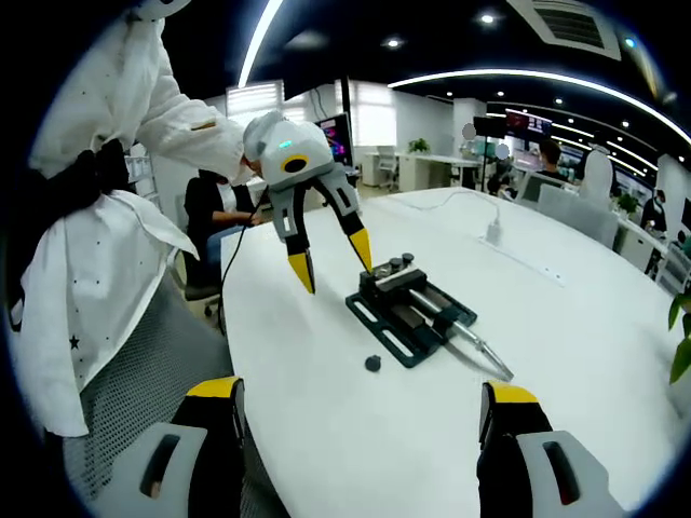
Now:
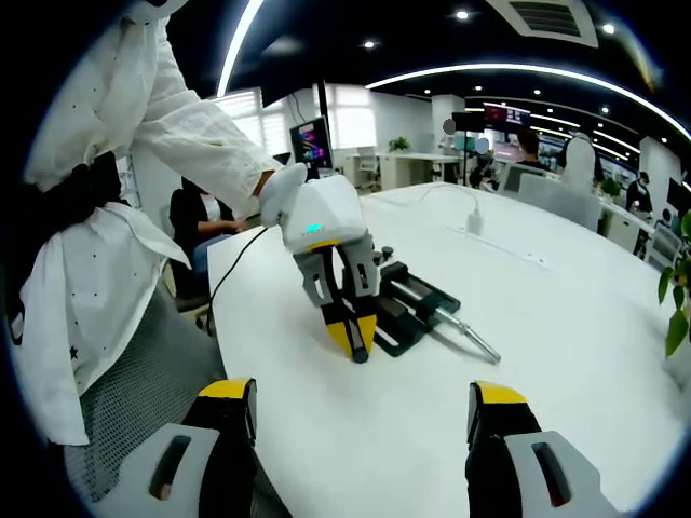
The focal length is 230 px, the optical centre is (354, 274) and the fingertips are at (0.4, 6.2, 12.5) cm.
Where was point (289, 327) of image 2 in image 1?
[301, 324]
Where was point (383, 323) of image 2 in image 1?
[399, 332]
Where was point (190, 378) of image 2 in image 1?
[195, 371]
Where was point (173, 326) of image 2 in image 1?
[178, 318]
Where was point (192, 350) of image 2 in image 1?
[198, 342]
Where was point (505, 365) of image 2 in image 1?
[517, 383]
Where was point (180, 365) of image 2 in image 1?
[185, 358]
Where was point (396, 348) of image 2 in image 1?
[411, 358]
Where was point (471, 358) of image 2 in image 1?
[486, 375]
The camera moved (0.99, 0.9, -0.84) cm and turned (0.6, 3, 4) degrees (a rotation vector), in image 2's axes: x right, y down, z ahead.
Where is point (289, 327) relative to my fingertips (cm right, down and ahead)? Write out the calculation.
Match in image 1: (301, 324)
Lens distortion: small
Without the rotation = (301, 324) rotated by (-0.6, -3, -4) degrees = (292, 331)
Disparity in y = 331 - 327 = 4 px, too small to triangulate
Depth ≈ 30.7 cm
Right of the camera ≈ -9.1 cm
Down from the camera ≈ 7.4 cm
Offset = (right, down, depth) - fingertips = (-9.1, 7.4, 30.7) - (0.4, 6.2, 12.5) = (-9.5, 1.2, 18.2) cm
Is that point where the fingertips would close? no
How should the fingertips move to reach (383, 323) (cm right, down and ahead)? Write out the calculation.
Match in image 1: (399, 332)
Lens distortion: small
Without the rotation = (399, 332) rotated by (-0.6, -3, -4) degrees = (391, 331)
Disparity in x = 391 - 383 = 8 px, too small to triangulate
Depth ≈ 29.3 cm
Right of the camera = (x - centre x) * depth / focal length = (383 - 354) * 29.3 / 230 = 3.7 cm
Down from the camera = (y - centre y) * depth / focal length = (323 - 274) * 29.3 / 230 = 6.2 cm
Offset = (right, down, depth) - fingertips = (3.7, 6.2, 29.3) - (0.4, 6.2, 12.5) = (3.3, 0.0, 16.8) cm
Is that point where the fingertips would close? no
